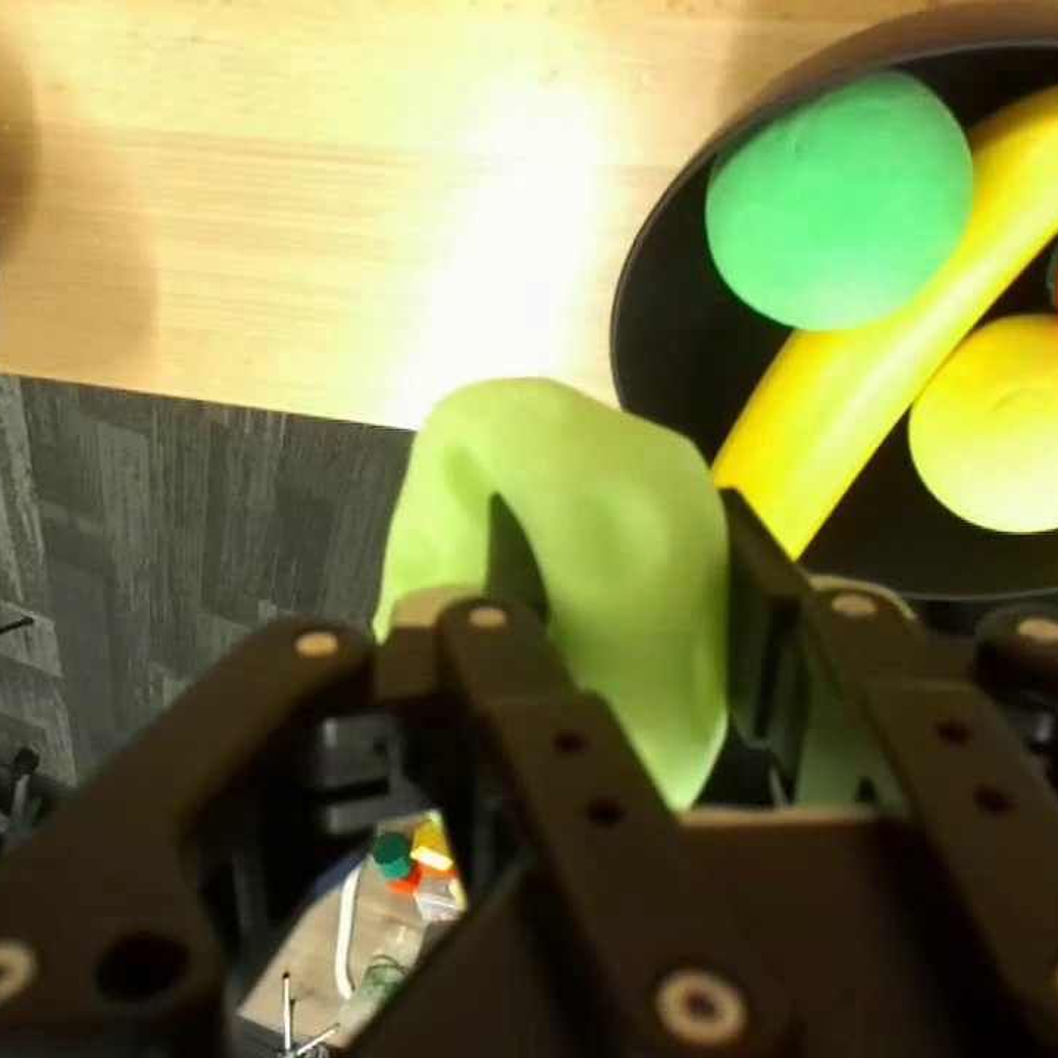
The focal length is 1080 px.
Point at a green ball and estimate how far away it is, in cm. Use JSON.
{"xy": [838, 200], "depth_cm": 25.0}
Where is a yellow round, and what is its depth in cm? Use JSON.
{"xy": [1033, 409], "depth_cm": 28.6}
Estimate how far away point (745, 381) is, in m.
0.321
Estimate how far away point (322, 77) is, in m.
0.330
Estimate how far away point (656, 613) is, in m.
0.144
